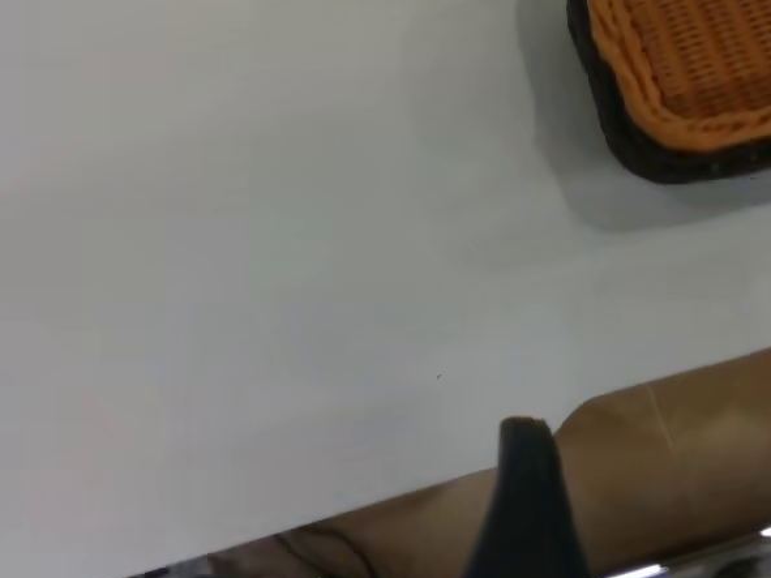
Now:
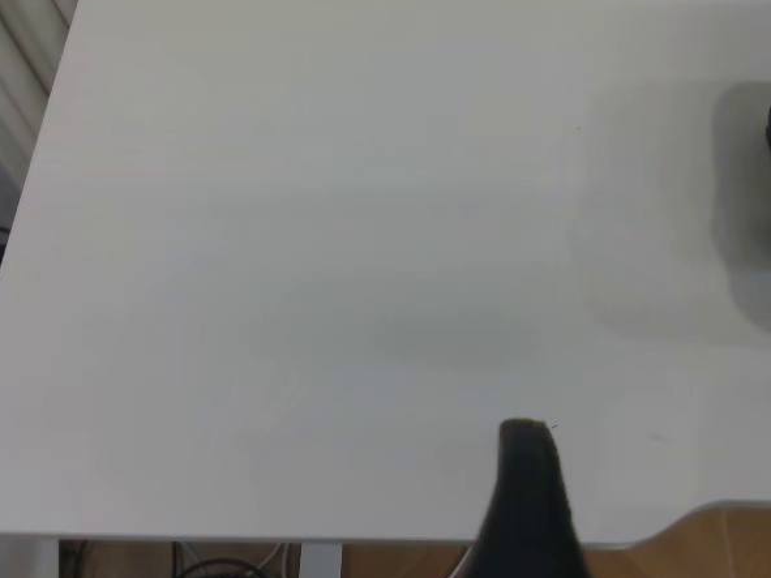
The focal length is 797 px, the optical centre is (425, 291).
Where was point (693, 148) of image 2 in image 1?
[503, 61]
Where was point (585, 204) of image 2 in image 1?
[417, 149]
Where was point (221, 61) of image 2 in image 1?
[6, 89]
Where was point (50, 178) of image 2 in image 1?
out of view
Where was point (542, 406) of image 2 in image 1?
[426, 358]
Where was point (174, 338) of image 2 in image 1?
[66, 397]
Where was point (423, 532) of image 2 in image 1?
[353, 501]
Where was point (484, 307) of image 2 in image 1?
[351, 280]
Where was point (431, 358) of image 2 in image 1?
[315, 343]
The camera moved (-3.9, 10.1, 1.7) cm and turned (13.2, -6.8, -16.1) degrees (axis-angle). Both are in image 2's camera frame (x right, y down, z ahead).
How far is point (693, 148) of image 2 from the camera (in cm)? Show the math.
Same point in image 1: (503, 61)
Lens distortion: small
Without the rotation = (503, 61) rotated by (-13.2, 6.8, 16.1) degrees = (630, 289)
Disparity in y = 289 - 148 = 141 px
Pixels from centre = 289 - 291 = -2 px
Depth = (focal length · move down - pixels from centre · move ahead) / disparity = (797 · 10.1 - (-2) · 1.7) / 141 = (8049.7 - (-3.4)) / 141 = 8053.1 / 141 = 57.1 cm
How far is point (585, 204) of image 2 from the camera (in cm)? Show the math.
Same point in image 1: (417, 149)
Lens distortion: small
Without the rotation = (417, 149) rotated by (-13.2, 6.8, 16.1) degrees = (525, 348)
Disparity in y = 348 - 204 = 144 px
Pixels from centre = 348 - 291 = 57 px
Depth = (focal length · move down - pixels from centre · move ahead) / disparity = (797 · 10.1 - 57 · 1.7) / 144 = (8049.7 - 96.9) / 144 = 7952.8 / 144 = 55.2 cm
